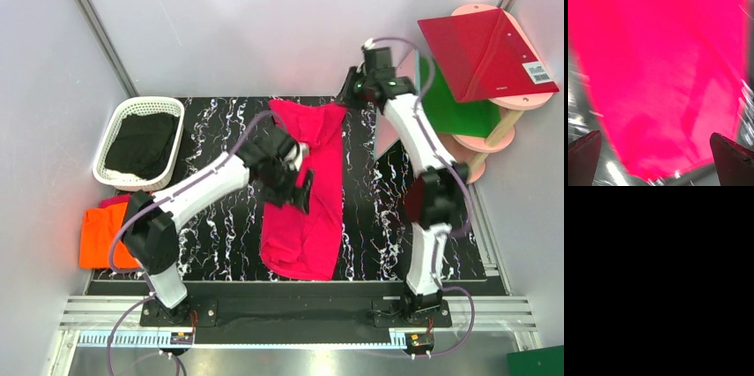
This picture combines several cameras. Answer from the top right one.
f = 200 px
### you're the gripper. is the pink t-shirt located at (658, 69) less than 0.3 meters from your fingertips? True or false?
true

